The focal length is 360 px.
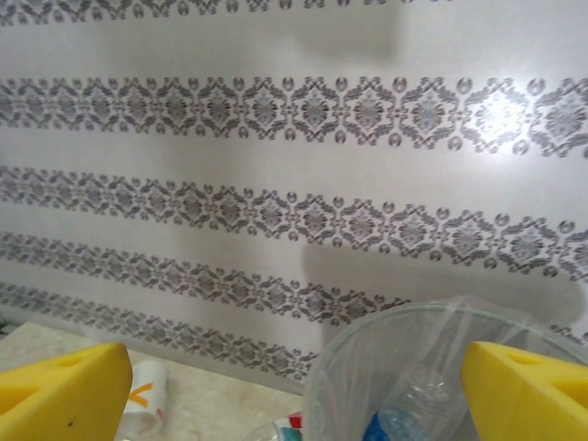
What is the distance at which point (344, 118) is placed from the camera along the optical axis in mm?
393

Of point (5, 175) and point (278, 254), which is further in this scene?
point (5, 175)

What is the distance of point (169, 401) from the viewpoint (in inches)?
24.18

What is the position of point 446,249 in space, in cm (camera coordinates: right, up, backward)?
(17.7, -2.9, -42.1)

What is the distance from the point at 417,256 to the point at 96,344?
0.67m

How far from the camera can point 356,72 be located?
36.8 centimetres

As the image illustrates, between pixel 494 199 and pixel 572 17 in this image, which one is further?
pixel 494 199

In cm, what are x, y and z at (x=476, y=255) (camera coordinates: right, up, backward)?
(20.9, -3.6, -41.2)

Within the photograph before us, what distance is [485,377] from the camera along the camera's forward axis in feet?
0.27

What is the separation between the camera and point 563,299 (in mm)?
401

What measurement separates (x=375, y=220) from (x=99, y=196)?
1.385 ft

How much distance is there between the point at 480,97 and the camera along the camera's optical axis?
1.124ft

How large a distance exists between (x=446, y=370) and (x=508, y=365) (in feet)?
1.25

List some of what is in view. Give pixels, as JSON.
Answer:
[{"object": "clear plastic bottle", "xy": [397, 419]}]

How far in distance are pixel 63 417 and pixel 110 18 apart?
48.6cm

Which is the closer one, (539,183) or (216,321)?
(539,183)

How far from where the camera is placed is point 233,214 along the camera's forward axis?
49.6cm

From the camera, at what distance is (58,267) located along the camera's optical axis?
26.64 inches
